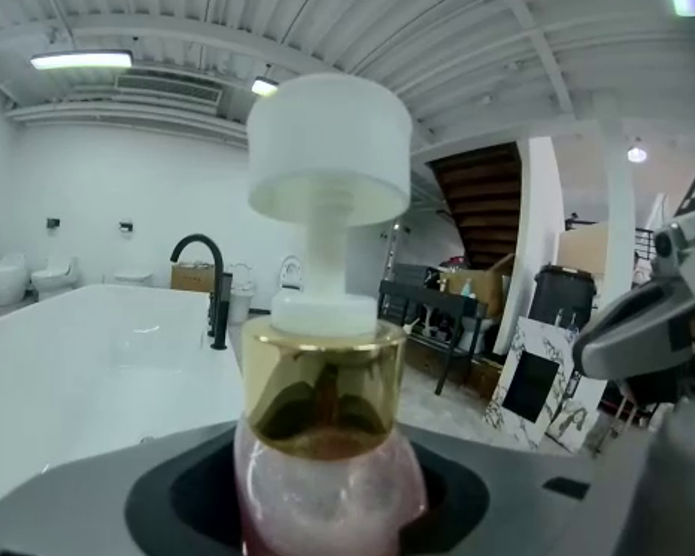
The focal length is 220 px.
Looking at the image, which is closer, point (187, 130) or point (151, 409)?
point (151, 409)

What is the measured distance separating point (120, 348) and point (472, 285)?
274.8cm

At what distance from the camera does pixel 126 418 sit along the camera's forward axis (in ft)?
1.64

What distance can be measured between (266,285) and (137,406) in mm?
2734

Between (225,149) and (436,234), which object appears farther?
(436,234)

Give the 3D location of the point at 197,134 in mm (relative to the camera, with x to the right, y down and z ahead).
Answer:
(-1882, -2012, 2405)

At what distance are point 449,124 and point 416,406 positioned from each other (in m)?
3.04

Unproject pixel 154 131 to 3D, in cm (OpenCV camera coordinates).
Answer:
(-241.8, -209.3, 212.1)

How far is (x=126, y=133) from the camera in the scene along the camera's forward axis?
189.3cm

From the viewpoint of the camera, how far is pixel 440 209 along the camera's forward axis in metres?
4.72

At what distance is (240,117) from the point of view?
8.718 feet

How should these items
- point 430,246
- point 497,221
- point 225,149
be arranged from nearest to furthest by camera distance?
point 225,149 → point 497,221 → point 430,246

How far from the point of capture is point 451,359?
1.80m

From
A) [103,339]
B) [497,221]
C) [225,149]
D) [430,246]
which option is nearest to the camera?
[103,339]

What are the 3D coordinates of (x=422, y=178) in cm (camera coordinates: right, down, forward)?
(124.6, -163.1, 362.3)

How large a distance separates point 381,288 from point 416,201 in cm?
285.2

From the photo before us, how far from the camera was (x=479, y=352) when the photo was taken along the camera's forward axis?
2271 millimetres

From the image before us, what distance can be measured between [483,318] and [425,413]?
1051mm

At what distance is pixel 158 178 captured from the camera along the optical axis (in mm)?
2250

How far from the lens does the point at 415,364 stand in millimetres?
2454

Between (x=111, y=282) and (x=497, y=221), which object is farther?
(x=497, y=221)

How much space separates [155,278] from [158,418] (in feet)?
8.34

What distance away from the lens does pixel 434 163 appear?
308.1 centimetres
